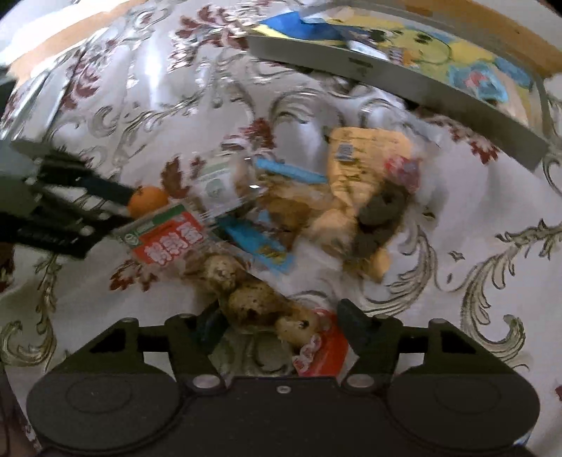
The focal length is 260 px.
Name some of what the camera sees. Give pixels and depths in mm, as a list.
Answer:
- patterned cloth (457, 211): 167 mm
- bread packet (260, 302): 127 mm

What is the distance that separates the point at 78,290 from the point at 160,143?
0.18m

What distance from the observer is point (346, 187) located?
184 mm

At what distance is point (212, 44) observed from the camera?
10.43 inches

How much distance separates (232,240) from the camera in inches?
7.39

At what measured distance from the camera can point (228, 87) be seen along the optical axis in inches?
9.07

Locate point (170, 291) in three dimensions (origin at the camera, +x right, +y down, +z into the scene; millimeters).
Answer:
(-75, 32, 160)

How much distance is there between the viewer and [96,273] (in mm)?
173

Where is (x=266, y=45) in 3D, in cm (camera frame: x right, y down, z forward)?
(-2.1, -23.5, 24.8)

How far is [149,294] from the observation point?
0.522ft

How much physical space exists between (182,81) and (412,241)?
0.32 meters

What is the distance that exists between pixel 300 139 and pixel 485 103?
16.2 centimetres

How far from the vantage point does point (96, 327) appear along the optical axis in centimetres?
14.7

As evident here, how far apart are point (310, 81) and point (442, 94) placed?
112 millimetres

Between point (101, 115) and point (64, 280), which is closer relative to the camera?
point (64, 280)

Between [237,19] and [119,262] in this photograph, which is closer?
[119,262]

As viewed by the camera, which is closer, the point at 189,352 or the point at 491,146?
the point at 189,352

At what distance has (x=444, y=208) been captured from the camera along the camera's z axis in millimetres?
170
